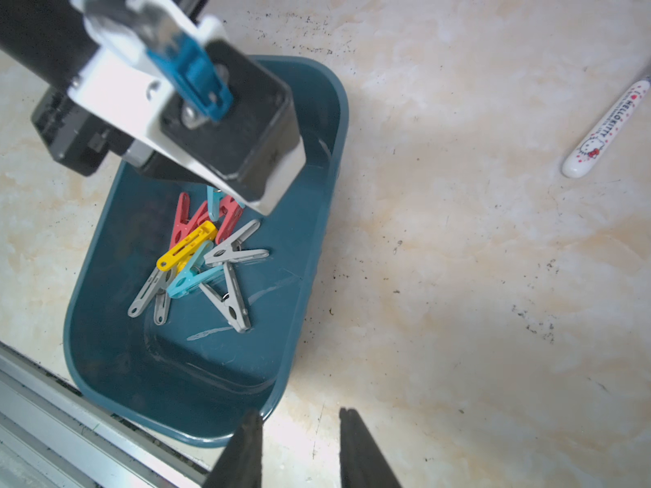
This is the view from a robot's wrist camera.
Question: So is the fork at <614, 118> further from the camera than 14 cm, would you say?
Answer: yes

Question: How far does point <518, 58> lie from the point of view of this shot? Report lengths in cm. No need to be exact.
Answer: Around 24 cm.

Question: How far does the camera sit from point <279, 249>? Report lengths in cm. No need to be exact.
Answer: It's about 23 cm away.

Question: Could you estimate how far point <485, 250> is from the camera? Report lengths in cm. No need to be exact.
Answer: 21 cm or so.

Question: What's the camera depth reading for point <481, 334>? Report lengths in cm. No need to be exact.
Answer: 19 cm from the camera.

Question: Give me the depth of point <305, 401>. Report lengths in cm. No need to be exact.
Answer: Around 20 cm.

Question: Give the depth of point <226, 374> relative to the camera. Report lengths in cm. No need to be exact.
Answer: Depth: 21 cm.

